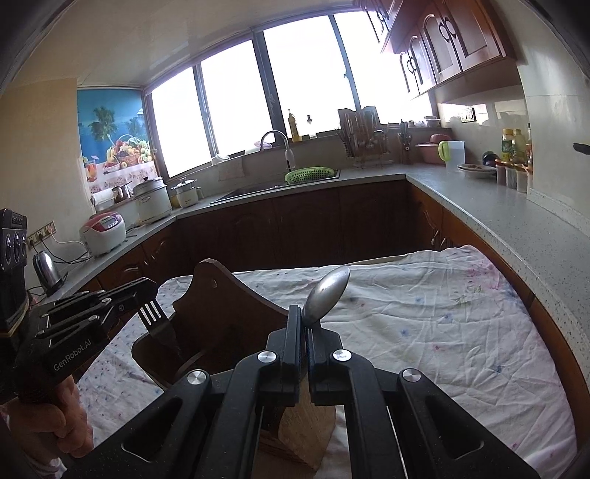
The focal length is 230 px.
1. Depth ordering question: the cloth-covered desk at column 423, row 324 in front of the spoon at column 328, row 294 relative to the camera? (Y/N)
N
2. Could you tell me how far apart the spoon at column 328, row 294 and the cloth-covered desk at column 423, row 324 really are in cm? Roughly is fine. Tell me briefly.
Straight line: 21 cm.
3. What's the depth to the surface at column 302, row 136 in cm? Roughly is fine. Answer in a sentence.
I'd estimate 155 cm.
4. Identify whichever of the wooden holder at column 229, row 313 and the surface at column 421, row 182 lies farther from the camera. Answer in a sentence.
That's the surface at column 421, row 182.
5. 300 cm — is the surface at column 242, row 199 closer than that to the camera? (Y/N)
Y
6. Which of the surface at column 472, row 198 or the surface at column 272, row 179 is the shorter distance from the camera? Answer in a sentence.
It looks like the surface at column 472, row 198 is nearer.
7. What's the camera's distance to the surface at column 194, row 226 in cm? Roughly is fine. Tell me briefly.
Roughly 135 cm.
